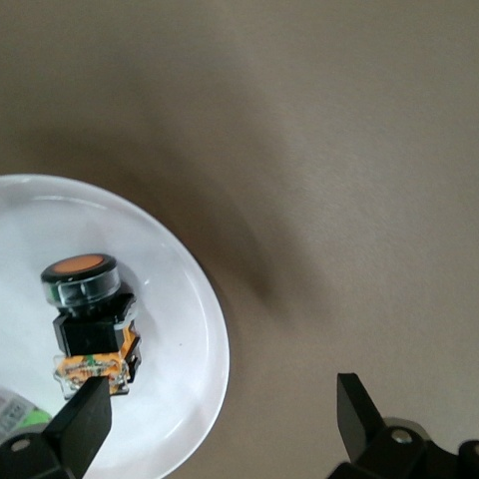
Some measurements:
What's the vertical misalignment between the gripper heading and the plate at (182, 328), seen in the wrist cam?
0.006 m up
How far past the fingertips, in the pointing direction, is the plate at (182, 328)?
~0.049 m
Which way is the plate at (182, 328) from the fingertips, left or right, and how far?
0.025 m left
